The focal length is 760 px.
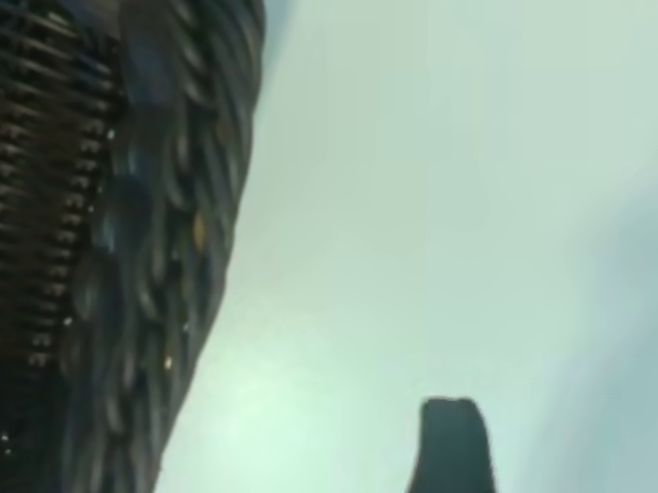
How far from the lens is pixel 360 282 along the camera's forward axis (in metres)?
0.238

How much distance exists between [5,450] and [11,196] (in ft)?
0.249

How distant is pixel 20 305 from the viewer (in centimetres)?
23.3

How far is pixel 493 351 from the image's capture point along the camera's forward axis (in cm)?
24.1

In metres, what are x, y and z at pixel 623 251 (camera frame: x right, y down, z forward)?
(0.090, 0.002, 0.234)

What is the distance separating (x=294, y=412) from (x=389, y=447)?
0.033 metres

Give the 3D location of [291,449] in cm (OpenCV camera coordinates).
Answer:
(-1.2, 6.5, 24.8)

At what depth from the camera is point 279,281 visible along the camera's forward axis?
238 millimetres

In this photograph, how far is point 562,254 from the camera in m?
0.235

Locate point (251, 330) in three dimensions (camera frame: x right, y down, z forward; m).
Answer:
(-0.024, 0.026, 0.241)

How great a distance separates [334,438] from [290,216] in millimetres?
73

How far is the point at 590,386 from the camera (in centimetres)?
24.3

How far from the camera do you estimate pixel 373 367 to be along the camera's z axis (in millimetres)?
243

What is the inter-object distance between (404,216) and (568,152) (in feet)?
0.173

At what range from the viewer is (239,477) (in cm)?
25.0

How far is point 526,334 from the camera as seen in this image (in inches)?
9.43

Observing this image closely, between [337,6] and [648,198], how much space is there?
4.34 inches
